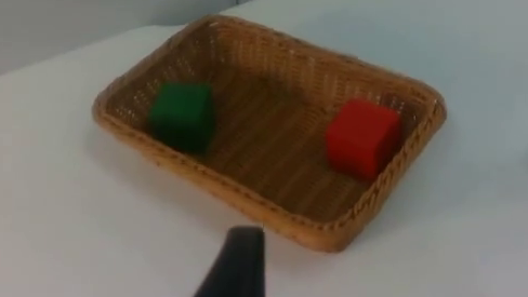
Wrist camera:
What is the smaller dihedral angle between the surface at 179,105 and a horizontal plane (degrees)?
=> 1
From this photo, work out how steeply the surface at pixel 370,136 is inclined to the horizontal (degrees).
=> 5
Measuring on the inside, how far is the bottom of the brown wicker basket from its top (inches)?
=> 2.2
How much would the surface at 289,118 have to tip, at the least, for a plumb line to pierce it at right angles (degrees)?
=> 1
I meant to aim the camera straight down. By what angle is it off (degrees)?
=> 44
